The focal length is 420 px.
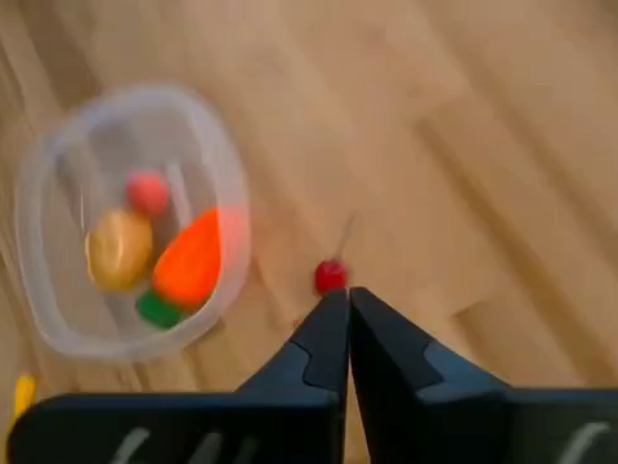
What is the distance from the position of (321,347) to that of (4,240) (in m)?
0.416

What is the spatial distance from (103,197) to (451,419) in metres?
0.346

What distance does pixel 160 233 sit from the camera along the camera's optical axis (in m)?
0.300

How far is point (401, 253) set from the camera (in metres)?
0.262

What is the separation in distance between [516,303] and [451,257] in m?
0.044

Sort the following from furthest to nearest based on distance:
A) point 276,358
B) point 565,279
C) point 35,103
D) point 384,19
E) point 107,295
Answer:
1. point 35,103
2. point 107,295
3. point 384,19
4. point 565,279
5. point 276,358

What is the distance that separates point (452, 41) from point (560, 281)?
15.9cm

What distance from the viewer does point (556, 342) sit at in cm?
23.0

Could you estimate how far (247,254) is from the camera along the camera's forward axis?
275mm

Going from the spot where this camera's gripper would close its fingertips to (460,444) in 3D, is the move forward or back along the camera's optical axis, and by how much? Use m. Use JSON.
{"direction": "back", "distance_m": 0.065}

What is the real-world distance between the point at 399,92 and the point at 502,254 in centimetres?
12.0

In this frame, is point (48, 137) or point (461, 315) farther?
point (48, 137)

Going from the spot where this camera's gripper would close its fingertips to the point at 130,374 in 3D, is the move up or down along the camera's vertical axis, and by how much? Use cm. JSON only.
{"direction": "down", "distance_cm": 9.0}

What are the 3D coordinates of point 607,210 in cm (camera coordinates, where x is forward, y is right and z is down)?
(22.9, 16.4, -1.2)

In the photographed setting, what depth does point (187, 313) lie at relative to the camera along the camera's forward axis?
0.891 feet

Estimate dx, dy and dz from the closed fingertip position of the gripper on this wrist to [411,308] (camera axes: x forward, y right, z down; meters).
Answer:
(0.148, 0.052, 0.028)

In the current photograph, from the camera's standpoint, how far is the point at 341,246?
0.899 ft

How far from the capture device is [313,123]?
289 millimetres

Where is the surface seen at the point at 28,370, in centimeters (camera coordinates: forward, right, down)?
(35.5, -24.0, 11.9)

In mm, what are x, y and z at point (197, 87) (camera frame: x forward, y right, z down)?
(323, -86, -111)

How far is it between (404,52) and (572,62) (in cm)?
9.7

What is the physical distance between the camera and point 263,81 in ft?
1.001

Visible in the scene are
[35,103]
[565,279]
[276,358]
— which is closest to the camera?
[276,358]

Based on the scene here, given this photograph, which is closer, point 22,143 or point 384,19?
point 384,19

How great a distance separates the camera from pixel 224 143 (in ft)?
1.008

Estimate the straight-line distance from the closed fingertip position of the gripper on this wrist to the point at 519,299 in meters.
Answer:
0.171

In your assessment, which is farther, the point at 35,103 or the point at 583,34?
the point at 35,103
